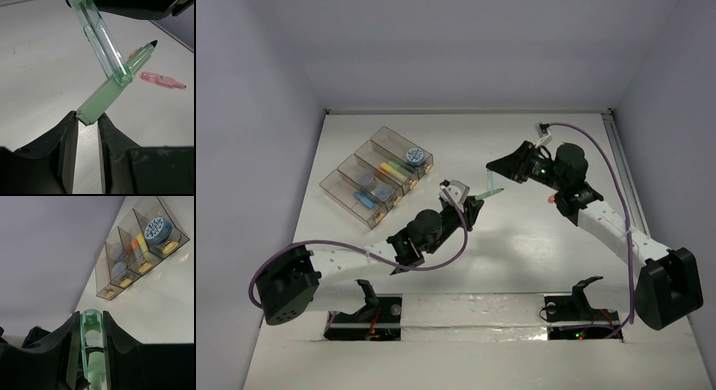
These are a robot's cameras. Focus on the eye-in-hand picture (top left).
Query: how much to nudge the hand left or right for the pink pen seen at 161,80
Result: right: 17.0 centimeters
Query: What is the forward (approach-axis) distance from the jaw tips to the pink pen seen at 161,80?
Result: 23.7 centimeters
